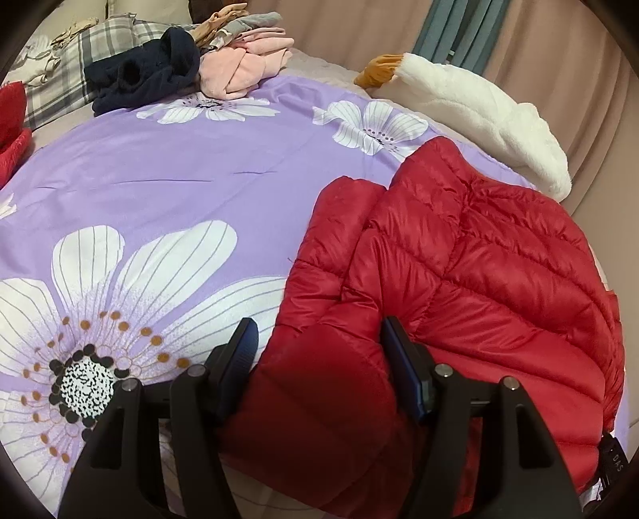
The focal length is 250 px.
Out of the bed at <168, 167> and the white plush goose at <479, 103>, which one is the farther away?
white plush goose
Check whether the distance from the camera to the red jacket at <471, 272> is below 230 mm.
yes
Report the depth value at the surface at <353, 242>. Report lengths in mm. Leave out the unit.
126
